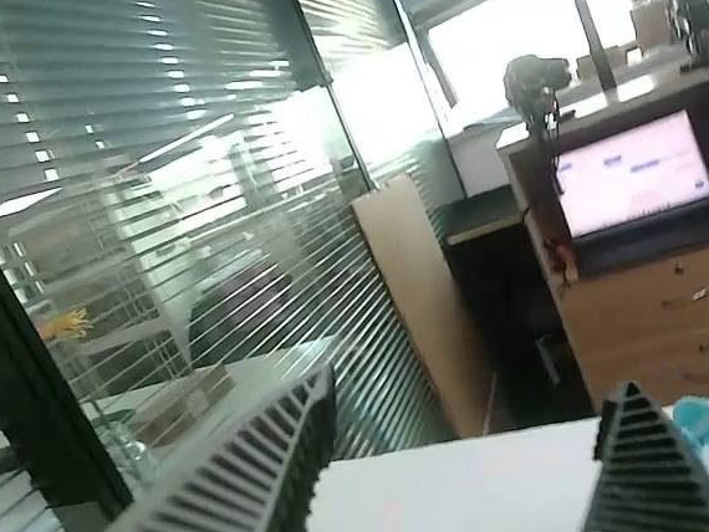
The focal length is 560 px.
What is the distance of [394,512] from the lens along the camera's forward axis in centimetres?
55.6

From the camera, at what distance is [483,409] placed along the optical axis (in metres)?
1.44

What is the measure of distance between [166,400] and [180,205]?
0.885 ft

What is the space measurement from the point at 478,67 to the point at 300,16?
1091 mm

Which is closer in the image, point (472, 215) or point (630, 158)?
point (630, 158)

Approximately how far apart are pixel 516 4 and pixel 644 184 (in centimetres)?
112.7

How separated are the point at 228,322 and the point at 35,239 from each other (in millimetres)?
286

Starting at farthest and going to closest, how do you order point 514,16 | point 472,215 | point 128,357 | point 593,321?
point 514,16 > point 472,215 > point 593,321 > point 128,357

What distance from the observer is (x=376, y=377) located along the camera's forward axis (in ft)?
3.60

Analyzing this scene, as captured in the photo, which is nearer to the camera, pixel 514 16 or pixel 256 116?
pixel 256 116

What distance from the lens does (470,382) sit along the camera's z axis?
4.693ft

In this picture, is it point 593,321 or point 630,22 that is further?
point 630,22

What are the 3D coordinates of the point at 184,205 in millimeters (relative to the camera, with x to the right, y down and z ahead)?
(-239, -85, 795)

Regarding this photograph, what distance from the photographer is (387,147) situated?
1.55 metres

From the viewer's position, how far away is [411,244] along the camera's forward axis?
140.3cm

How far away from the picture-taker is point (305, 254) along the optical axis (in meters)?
1.03

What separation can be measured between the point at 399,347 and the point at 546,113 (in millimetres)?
568

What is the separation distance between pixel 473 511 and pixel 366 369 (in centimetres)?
57.1

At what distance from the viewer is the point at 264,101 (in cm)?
106.7

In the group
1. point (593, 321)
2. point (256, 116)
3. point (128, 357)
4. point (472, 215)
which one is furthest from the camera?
point (472, 215)

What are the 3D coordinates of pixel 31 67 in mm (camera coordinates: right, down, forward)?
(-366, -225, 645)

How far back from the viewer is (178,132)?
0.83m

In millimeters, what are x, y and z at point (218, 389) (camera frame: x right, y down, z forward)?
(-182, 165, 757)
